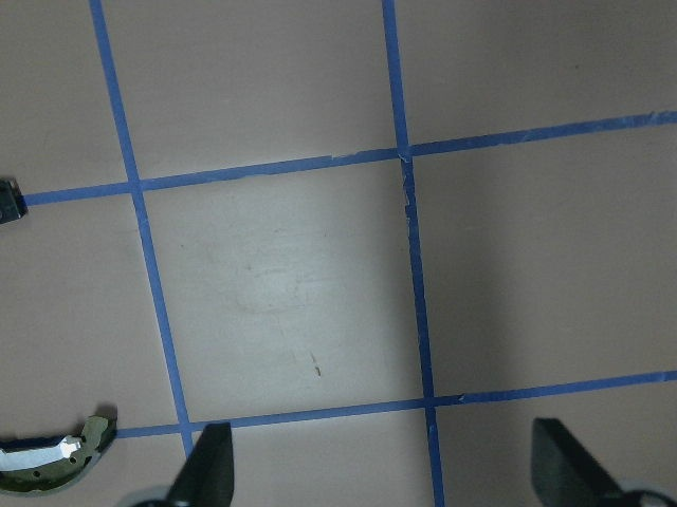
Operator: depth of the point at (421, 59)
[mm] Answer in a sentence.
Robot: From where the picture was taken, the point at (421, 59) is about 408 mm away.
Operator: How far is the point at (421, 59) to the point at (67, 489) (mm)? Answer in a sentence.
Robot: The actual distance between the point at (421, 59) and the point at (67, 489) is close to 539 mm.
Operator: Report the depth value at the point at (417, 131). [mm] Answer in a sentence.
Robot: The point at (417, 131) is at a depth of 420 mm.
Operator: From the camera, how far is the point at (505, 332) (mm)? Answer in a sentence.
Robot: The z-distance from the camera to the point at (505, 332) is 455 mm.
Operator: what depth is the point at (253, 346) at
[mm] Answer in a sentence.
Robot: The point at (253, 346) appears at a camera distance of 464 mm.
Operator: Which is nearer in depth, the point at (67, 489) or the point at (23, 81)? Answer in a sentence.
Robot: Comparing the point at (67, 489) and the point at (23, 81), the smaller distance from the camera belongs to the point at (23, 81).
Operator: What depth would a depth sensor at the camera report for the point at (251, 413) (mm)? Answer in a sentence.
Robot: Relative to the camera, the point at (251, 413) sits at a depth of 478 mm.
